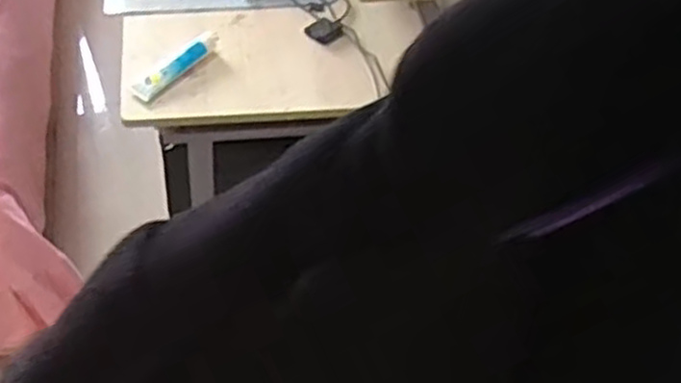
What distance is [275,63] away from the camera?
123.1 cm

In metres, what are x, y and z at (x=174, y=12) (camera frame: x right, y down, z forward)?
(-0.290, -0.313, 1.318)

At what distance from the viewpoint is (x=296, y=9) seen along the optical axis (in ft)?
4.36

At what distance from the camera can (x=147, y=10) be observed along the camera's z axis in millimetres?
1303

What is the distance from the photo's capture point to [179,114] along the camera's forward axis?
3.683ft

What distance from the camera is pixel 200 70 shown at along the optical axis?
1189 millimetres

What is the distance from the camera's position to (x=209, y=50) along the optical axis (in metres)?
1.21

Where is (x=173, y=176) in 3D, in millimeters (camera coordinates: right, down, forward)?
(-288, -26, 1301)

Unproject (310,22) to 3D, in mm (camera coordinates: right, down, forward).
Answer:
(-54, -287, 1313)

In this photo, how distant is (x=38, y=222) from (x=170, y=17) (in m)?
0.58

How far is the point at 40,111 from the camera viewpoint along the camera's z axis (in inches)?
70.86

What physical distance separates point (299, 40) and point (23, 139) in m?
0.71

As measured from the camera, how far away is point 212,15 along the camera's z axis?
4.184ft

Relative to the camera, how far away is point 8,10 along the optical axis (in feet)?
5.41
